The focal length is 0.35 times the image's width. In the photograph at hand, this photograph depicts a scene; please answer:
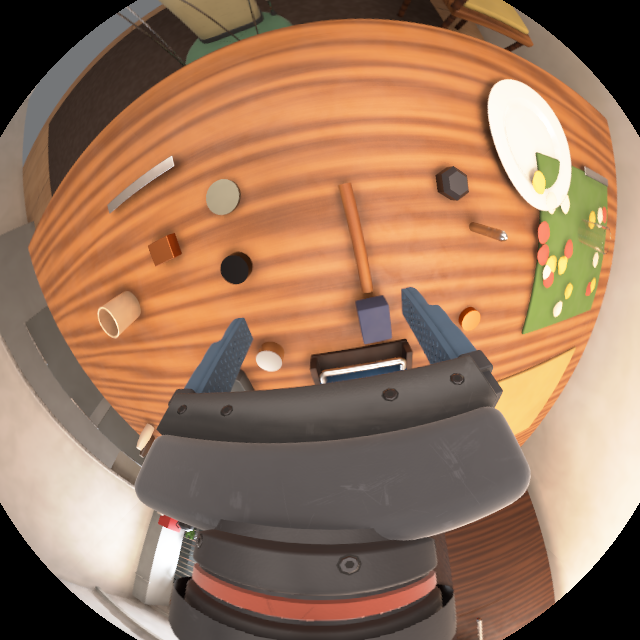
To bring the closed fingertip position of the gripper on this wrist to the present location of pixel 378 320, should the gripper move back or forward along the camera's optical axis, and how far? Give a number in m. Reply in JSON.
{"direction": "forward", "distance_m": 0.159}

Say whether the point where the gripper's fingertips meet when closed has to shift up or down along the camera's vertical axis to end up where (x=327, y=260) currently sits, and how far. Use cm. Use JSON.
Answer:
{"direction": "up", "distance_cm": 8.4}

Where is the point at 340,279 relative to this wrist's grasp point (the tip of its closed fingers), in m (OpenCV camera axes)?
(0.030, -0.058, 0.180)

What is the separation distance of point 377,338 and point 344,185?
22.3cm

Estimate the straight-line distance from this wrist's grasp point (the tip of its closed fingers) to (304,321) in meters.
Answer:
0.221

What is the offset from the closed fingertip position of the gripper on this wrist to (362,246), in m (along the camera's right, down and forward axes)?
(0.057, -0.098, 0.137)

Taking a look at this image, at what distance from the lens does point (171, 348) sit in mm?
415

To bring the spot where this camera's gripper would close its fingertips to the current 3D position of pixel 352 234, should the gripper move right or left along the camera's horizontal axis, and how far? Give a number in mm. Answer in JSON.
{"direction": "right", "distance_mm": 42}

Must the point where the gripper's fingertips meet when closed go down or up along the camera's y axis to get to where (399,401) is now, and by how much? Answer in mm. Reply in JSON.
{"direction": "down", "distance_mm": 25}

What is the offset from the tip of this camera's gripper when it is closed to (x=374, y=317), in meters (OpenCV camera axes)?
(0.076, 0.000, 0.156)

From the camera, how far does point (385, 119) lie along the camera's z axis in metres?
0.207

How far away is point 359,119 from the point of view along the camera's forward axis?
0.689ft

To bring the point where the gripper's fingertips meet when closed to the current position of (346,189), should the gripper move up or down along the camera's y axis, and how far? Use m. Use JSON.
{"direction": "up", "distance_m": 0.165}

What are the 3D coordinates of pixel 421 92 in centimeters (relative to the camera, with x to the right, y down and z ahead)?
(14.7, -32.9, 17.4)

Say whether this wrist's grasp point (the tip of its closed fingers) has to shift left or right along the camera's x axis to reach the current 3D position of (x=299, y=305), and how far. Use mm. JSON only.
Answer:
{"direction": "left", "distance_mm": 35}

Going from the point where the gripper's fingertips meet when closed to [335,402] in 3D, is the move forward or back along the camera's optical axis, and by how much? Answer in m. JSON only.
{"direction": "back", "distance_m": 0.094}

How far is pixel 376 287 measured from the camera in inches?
13.29

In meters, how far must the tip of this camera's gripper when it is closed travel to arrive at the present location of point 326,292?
0.196
